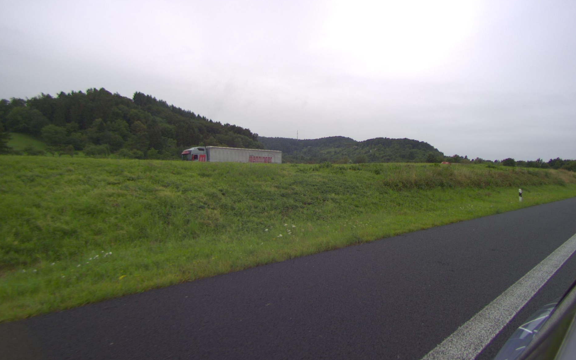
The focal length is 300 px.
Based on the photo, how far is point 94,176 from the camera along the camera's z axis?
10.6 metres

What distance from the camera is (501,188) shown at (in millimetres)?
28354

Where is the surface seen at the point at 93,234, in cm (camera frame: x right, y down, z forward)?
(-435, 117, 676)

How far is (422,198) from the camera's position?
17.0 m

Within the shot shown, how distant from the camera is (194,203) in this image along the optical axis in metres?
9.35

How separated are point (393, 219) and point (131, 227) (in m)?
7.94

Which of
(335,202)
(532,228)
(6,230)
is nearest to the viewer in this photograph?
(6,230)

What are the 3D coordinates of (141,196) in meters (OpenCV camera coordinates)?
(-4.45, 0.49, 9.17)

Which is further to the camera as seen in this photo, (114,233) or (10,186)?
(10,186)

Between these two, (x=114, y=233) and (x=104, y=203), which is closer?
(x=114, y=233)

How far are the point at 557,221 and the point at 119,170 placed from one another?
1632 cm

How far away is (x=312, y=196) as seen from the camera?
12834mm

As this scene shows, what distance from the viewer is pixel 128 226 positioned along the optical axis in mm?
7319

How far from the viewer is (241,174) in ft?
48.6

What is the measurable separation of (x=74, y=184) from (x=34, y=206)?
229 cm

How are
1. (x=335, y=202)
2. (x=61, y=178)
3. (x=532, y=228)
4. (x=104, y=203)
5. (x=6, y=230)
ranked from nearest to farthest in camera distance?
(x=6, y=230) → (x=104, y=203) → (x=532, y=228) → (x=61, y=178) → (x=335, y=202)

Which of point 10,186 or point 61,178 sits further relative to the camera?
point 61,178

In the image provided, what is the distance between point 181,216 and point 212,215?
0.95 metres

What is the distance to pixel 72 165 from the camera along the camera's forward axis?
1218 cm

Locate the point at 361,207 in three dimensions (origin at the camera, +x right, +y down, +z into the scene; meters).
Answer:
(3.07, 1.12, 12.86)

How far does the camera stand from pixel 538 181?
132ft

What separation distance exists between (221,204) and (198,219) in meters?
1.60

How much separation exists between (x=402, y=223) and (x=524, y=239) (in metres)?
3.12
